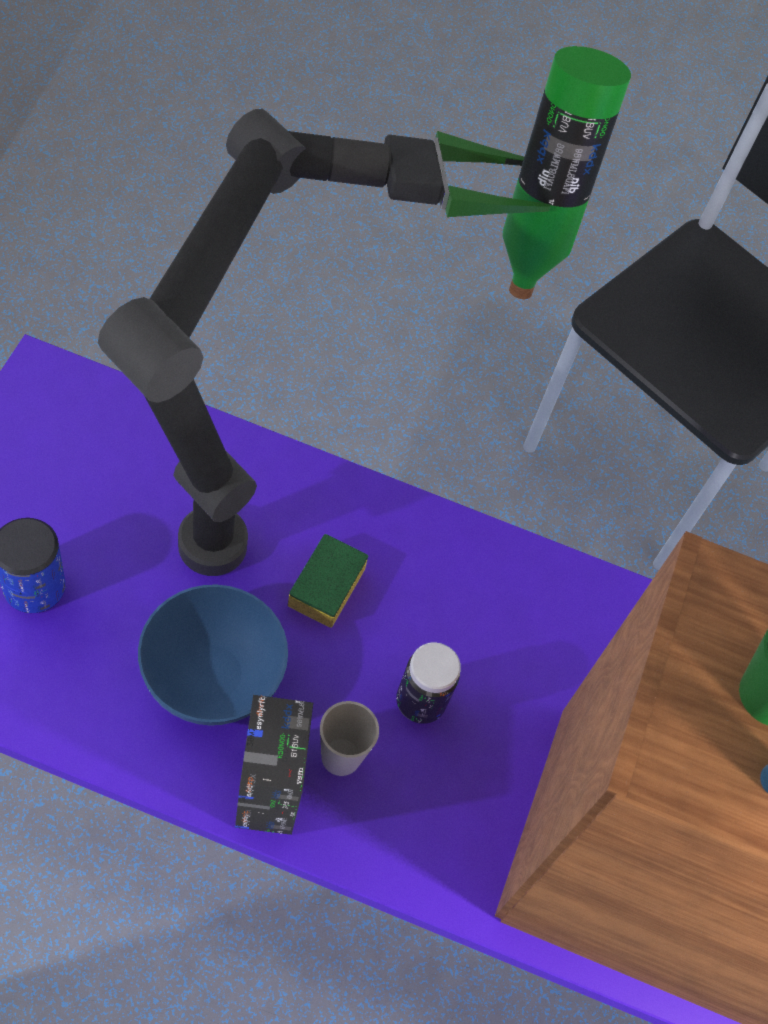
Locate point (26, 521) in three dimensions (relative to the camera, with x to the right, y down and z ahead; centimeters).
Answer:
(-41.1, 1.1, 152.4)

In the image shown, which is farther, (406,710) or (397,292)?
(397,292)

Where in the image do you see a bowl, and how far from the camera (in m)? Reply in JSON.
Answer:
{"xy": [212, 654], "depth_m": 1.587}

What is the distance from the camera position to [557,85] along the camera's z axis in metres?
1.465

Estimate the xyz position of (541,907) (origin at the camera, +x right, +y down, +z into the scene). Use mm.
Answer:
(164, 413, 1384)

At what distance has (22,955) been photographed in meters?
2.263

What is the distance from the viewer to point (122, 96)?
10.715 feet

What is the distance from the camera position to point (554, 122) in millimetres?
1486

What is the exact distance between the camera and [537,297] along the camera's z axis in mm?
3124

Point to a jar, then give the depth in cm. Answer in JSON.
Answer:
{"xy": [428, 683], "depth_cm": 148.8}

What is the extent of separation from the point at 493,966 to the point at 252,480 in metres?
1.245

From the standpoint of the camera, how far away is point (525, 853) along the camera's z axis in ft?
4.702

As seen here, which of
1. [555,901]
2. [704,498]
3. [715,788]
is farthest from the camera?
[704,498]

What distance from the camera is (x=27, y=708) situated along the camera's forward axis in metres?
1.529

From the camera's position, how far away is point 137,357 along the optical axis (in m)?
1.177

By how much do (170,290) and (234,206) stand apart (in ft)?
0.576

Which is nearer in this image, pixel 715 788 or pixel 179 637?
pixel 715 788

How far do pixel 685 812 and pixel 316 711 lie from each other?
1.927ft

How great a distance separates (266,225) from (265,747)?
198.2 cm
